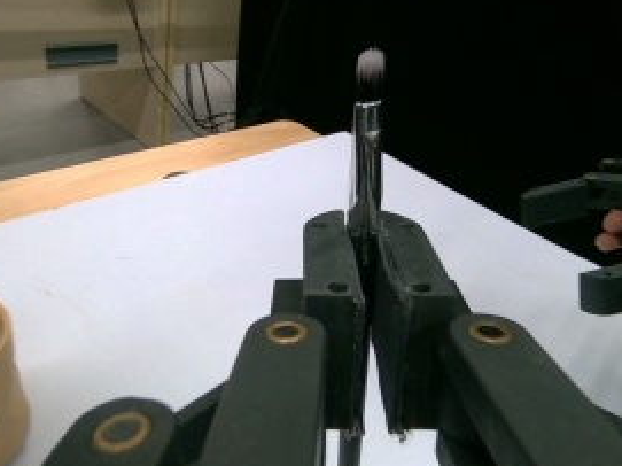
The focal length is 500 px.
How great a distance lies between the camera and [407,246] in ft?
0.304

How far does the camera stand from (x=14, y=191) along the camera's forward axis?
46.8 centimetres

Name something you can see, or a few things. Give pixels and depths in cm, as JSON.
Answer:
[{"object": "thin black make-up brush", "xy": [366, 150], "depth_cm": 9.2}]

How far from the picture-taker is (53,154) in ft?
5.368

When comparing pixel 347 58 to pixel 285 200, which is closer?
pixel 285 200

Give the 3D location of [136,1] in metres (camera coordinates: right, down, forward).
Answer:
(-0.515, -0.685, 1.453)

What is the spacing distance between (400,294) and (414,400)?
18mm

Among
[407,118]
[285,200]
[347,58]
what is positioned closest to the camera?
[285,200]

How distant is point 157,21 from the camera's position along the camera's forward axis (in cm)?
153.4

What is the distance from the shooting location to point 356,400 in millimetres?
88

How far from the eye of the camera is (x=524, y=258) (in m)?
0.512

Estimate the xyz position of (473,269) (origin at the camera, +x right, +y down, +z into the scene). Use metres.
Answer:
(0.155, 0.035, 0.475)

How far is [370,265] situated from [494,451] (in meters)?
0.044

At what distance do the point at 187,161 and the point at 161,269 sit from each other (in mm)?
220

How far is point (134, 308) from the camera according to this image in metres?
0.353

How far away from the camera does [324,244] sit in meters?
0.094

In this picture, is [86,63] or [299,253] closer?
[299,253]

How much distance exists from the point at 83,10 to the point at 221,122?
2.418ft
